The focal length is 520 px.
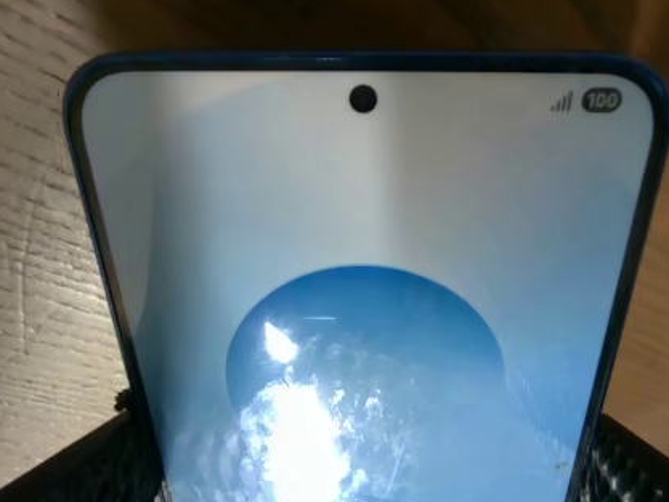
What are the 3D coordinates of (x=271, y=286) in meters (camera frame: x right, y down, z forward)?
(-0.008, 0.005, 0.072)

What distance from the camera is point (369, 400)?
8.0 centimetres

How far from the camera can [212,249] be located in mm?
71

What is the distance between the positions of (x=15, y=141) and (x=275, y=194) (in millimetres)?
50

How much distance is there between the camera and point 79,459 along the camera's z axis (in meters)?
0.075

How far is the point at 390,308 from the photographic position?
7.3cm

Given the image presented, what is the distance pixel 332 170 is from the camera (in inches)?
2.55

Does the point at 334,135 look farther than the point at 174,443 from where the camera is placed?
No

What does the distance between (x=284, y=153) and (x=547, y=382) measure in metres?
0.051

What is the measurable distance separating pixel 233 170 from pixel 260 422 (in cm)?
4.1

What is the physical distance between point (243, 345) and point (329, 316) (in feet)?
0.046

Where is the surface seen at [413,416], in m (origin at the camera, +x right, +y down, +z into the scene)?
(0.012, 0.026, 0.081)

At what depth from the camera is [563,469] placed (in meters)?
0.084

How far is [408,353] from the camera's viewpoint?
0.076 m

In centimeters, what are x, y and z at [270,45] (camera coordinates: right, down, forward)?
(-1.0, -3.2, 8.3)

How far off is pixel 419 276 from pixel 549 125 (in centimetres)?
2.5

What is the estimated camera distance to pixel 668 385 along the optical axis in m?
0.176

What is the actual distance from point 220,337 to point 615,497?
0.064 m

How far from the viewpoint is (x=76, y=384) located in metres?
0.132

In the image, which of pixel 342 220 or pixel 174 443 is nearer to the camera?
pixel 342 220
